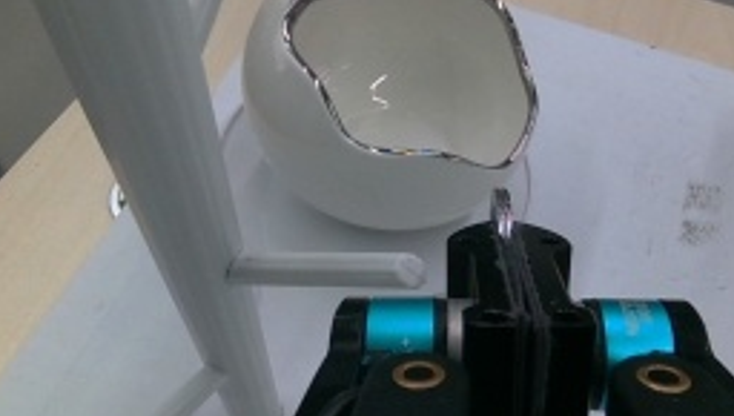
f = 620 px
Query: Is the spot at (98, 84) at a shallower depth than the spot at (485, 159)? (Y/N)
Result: Y.
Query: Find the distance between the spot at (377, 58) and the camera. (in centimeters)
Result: 32.2
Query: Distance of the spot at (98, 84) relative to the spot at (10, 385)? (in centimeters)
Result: 22.2
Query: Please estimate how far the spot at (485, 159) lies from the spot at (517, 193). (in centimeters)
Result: 4.2
